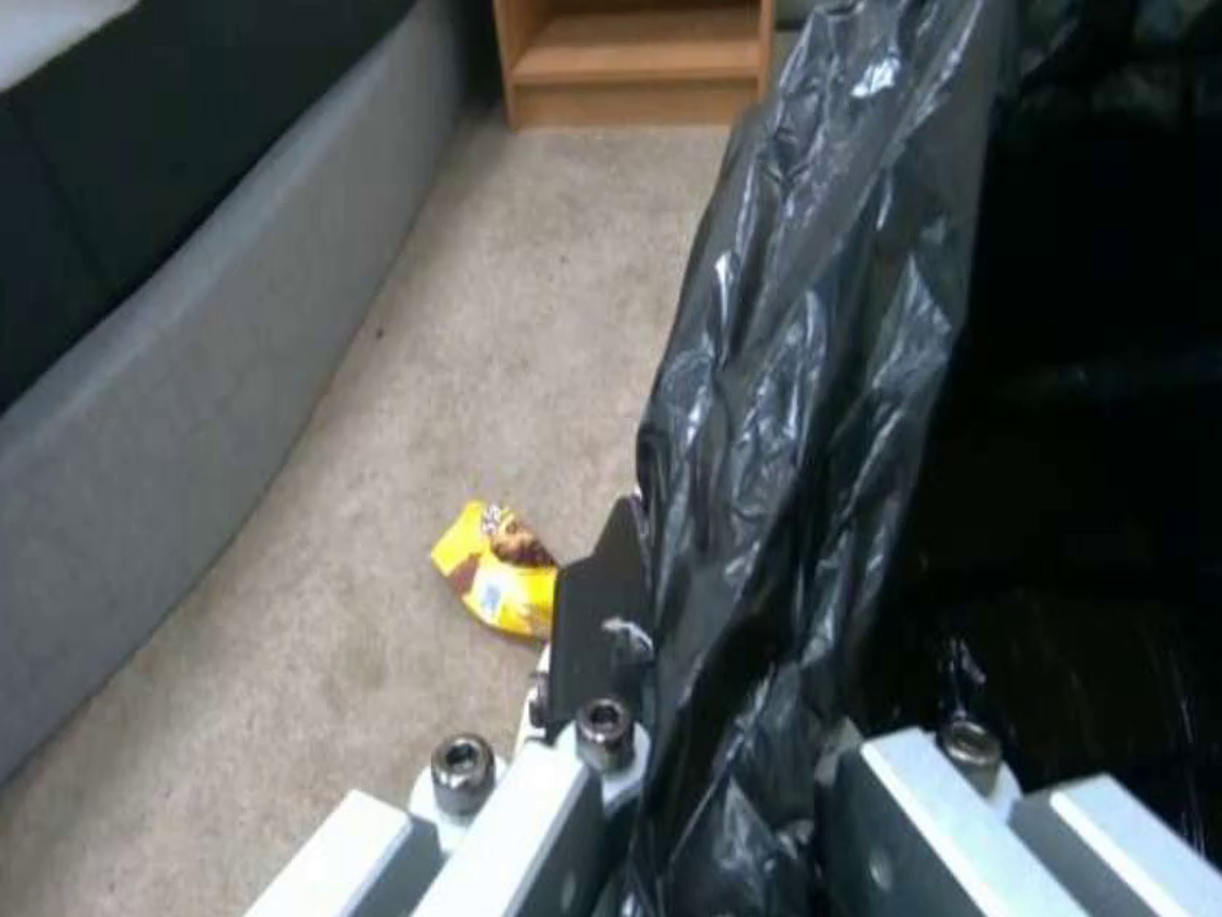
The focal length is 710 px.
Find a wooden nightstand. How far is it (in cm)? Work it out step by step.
Position in the image: (582, 60)
Edges: (502, 63), (768, 63)
Span in pixels = 768 - 502 = 266 px
True span ~ 39.3 cm
Distance from the camera = focal length * true span / span in pixels = 710 * 39.3 / 266 = 104.9 cm
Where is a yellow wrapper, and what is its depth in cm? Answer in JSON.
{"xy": [495, 563], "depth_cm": 56.8}
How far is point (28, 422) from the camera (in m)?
0.487
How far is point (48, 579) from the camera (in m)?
0.522
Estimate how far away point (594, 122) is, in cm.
108.9
